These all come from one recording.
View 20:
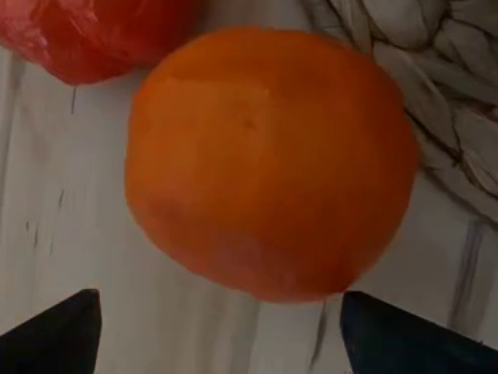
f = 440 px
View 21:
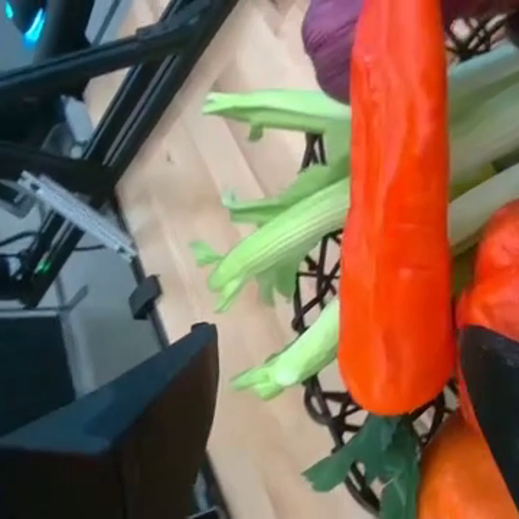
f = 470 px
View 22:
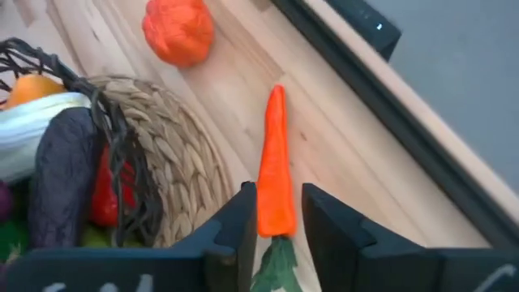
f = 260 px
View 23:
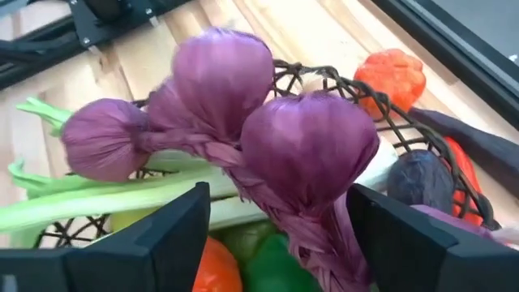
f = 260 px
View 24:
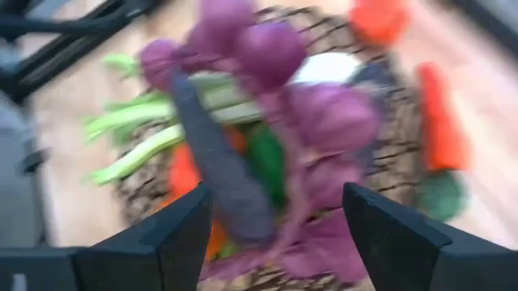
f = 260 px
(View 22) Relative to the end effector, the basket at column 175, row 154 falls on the left.
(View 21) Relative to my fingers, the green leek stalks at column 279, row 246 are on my left.
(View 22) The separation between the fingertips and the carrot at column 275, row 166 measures 5.8 inches.
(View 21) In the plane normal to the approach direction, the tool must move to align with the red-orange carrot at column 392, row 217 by 0.6 inches right and 0.8 inches up.
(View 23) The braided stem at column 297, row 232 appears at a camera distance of 4.3 inches.
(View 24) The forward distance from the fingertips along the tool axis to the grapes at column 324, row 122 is 2.4 inches.
